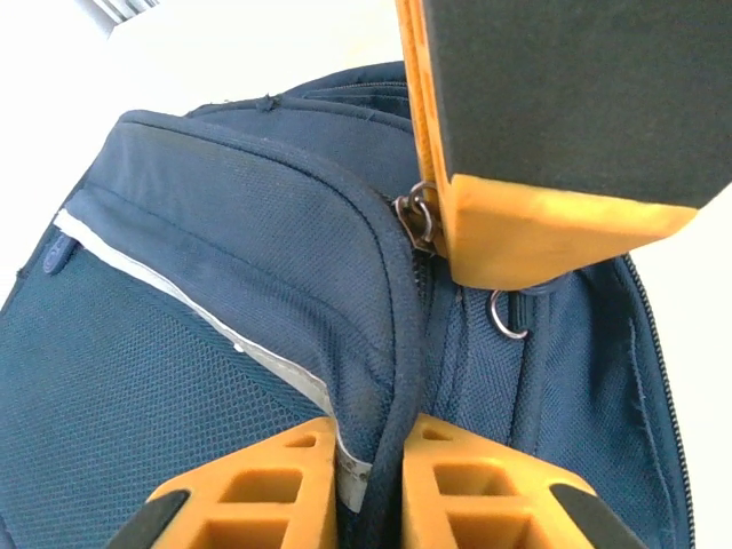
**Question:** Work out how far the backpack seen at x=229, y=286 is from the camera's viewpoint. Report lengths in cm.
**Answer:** 12.3

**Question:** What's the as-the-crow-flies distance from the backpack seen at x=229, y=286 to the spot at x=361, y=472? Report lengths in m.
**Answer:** 0.067

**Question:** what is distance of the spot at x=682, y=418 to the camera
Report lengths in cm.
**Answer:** 16.3

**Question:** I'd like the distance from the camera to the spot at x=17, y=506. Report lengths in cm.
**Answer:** 17.3

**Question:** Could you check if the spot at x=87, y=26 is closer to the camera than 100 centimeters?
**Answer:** Yes

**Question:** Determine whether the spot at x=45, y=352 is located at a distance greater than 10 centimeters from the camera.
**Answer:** Yes

